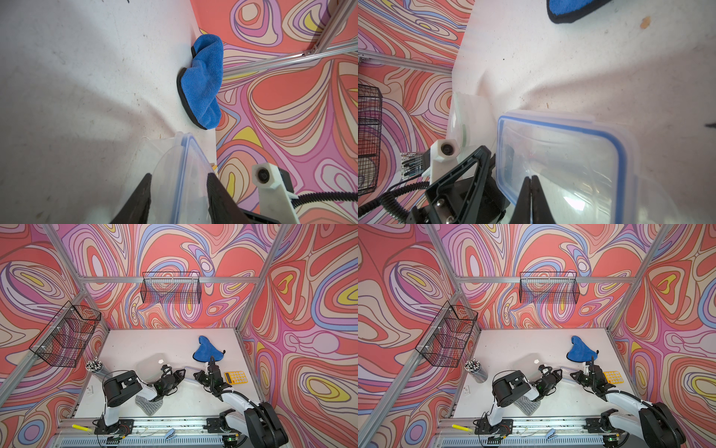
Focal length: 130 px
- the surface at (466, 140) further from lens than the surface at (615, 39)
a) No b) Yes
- b
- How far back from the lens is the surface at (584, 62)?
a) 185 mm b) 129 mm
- b
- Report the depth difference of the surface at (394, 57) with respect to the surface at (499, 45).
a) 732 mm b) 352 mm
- b
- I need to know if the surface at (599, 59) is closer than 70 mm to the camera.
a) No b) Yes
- a
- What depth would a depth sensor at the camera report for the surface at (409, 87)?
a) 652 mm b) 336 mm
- a
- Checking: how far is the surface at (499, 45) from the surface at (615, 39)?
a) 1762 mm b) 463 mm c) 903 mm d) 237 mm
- d
